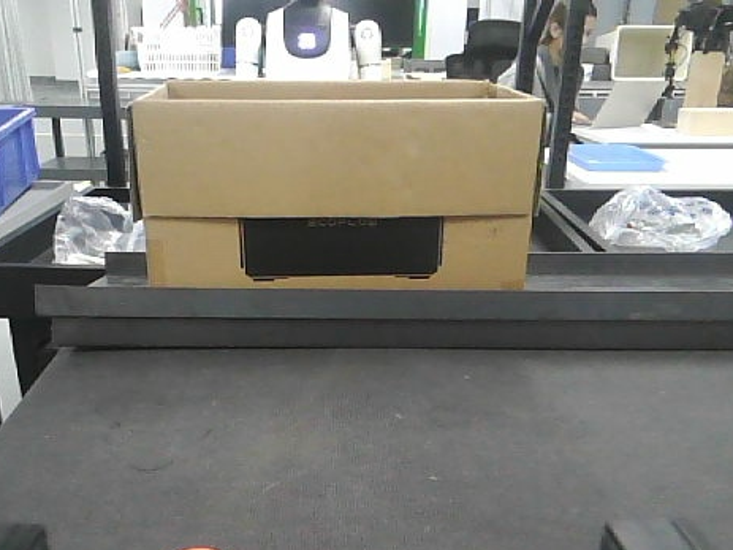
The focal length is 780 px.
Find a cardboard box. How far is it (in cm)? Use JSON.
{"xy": [277, 183], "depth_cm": 90.3}
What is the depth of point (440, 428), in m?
0.79
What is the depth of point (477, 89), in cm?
104.5
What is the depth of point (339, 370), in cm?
90.9
